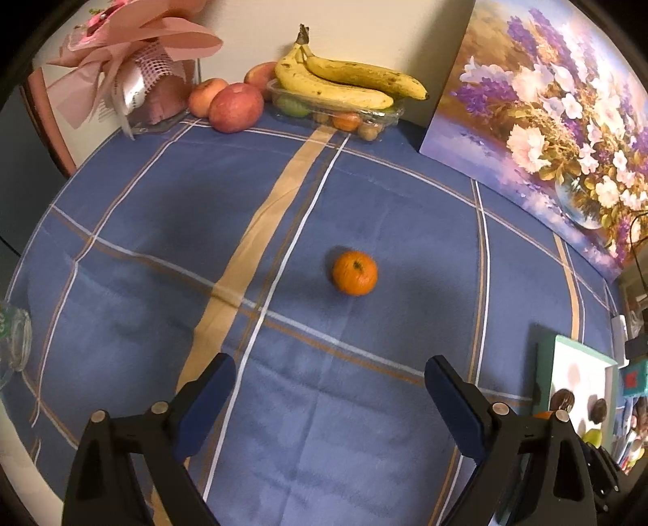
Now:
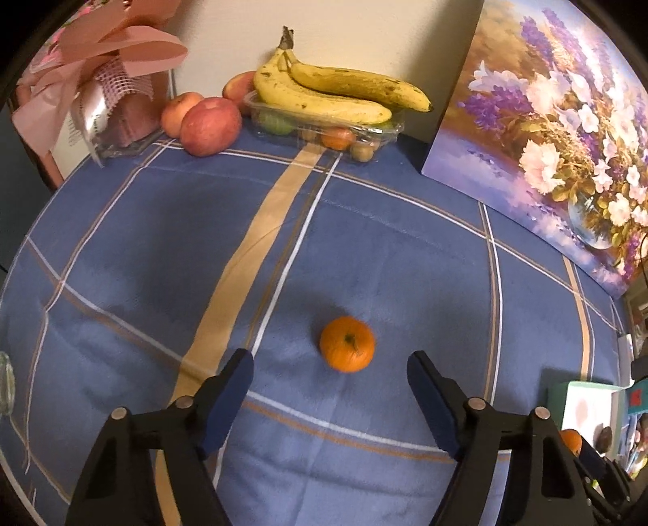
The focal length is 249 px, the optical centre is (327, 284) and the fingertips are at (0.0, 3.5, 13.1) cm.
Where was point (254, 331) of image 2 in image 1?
[278, 263]
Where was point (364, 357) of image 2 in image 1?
[369, 279]
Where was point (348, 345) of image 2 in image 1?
[356, 270]
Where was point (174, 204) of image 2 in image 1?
[205, 169]
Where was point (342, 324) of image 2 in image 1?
[351, 254]
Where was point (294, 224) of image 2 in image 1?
[311, 185]
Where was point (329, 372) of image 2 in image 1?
[340, 298]
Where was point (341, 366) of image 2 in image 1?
[350, 288]
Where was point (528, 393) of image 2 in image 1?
[518, 342]
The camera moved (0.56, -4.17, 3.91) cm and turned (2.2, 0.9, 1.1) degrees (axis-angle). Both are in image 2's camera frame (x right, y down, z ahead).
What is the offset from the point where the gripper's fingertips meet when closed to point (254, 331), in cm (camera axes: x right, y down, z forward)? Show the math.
In image 1: (278, 263)
Lens distortion: small
Without the rotation = (278, 263) rotated by (-2.2, -0.9, -1.1) degrees = (274, 274)
Shift in y = 274 - 331 = -57 px
Pixels from centre = 274 - 284 = -10 px
Depth = (focal length * move down - pixels from centre * move ahead) / shift = (249 * (-4.17) - (-10) * 3.91) / (-57) = (-1038.33 - (-39.1)) / (-57) = -999.23 / (-57) = 17.5 cm
Right of the camera: about -5.3 cm
Down from the camera: about 3.5 cm
From the fingertips = (right, down, depth) - fingertips = (-5.3, 3.5, 17.5) - (0.0, 3.5, 13.1) = (-5.3, 0.0, 4.4) cm
Between the fingers? no
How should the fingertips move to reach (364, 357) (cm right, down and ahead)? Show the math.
In image 1: (369, 279)
Lens distortion: small
Without the rotation = (369, 279) rotated by (-2.2, -0.9, -1.1) degrees = (365, 288)
Shift in y = 288 - 357 = -69 px
Pixels from centre = 288 - 284 = 4 px
Depth = (focal length * move down - pixels from centre * move ahead) / shift = (249 * (-4.17) - 4 * 3.91) / (-69) = (-1038.33 - 15.64) / (-69) = -1053.97 / (-69) = 15.3 cm
Right of the camera: about 2.4 cm
Down from the camera: about 4.7 cm
From the fingertips = (right, down, depth) - fingertips = (2.4, 4.7, 15.3) - (0.0, 3.5, 13.1) = (2.4, 1.2, 2.2) cm
Between the fingers? no
